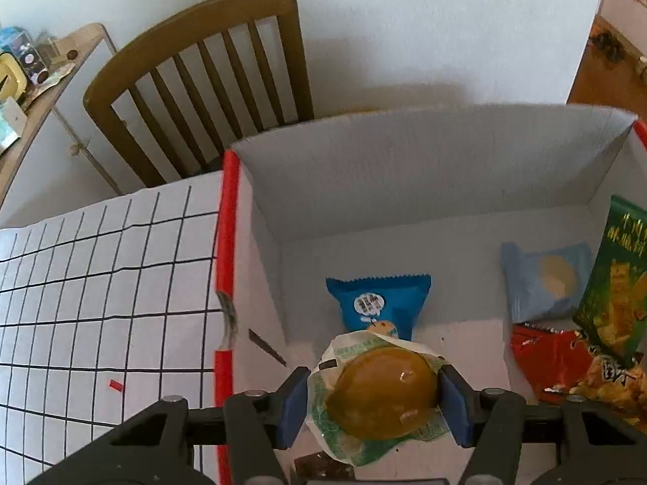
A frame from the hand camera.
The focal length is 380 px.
Input: farther from camera: the blue bag at x=382, y=305 or the green packet at x=613, y=293?
Output: The blue bag is more distant.
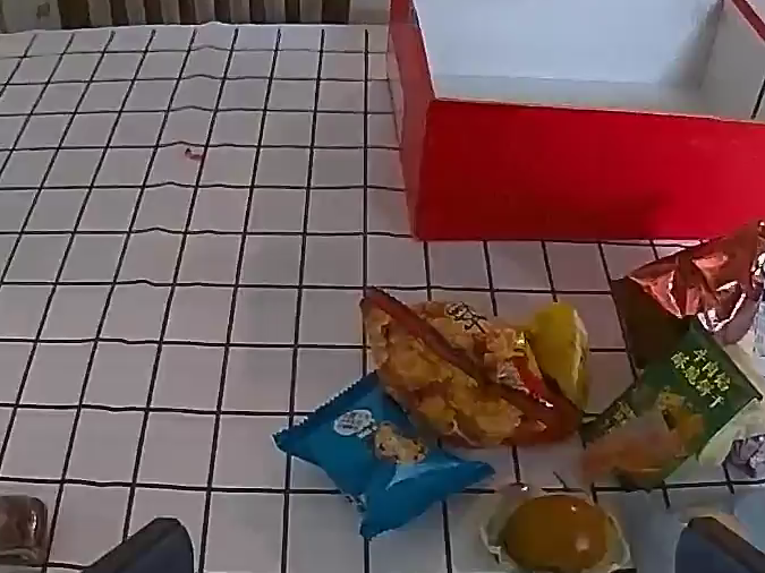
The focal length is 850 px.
Input: farther from camera: the red box or the blue bag?
Output: The red box is more distant.
